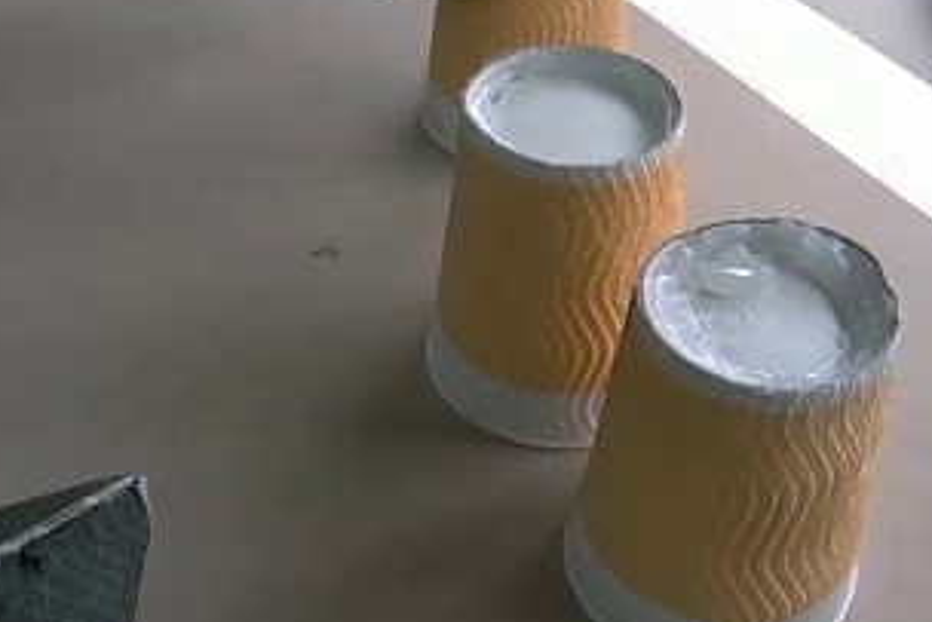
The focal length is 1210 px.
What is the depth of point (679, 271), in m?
0.250
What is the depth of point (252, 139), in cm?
41.7
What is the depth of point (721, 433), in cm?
23.9
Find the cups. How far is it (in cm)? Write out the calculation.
Position in the image: (734, 451)
Edges: (601, 421), (874, 476)
Span in the image = √((874 - 601)² + (476 - 421)²) = 278 px
Actual span ≈ 5.8 cm
Distance = focal length · actual span / span in the image = 1210 · 5.8 / 278 = 25.2 cm
